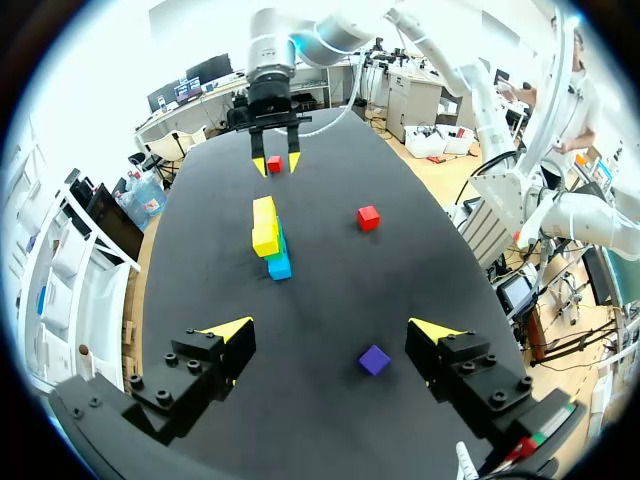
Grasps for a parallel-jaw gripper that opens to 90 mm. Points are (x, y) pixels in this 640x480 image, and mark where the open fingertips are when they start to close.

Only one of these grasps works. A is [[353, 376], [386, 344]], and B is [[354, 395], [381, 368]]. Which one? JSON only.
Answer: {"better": "A", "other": "finger_hits_object"}

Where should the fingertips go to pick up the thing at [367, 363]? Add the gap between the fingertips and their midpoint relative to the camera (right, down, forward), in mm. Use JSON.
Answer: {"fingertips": [[358, 374], [385, 347]], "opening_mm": 53, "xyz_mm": [58, 160, 252]}

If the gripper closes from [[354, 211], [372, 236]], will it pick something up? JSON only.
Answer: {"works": true}

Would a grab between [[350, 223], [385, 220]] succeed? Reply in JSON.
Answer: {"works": true}

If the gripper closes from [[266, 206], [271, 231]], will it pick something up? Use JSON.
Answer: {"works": false, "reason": "finger_hits_object"}

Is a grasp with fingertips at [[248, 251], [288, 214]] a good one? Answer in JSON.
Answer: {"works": true}

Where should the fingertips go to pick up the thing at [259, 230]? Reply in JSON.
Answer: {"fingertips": [[248, 235], [291, 227]]}

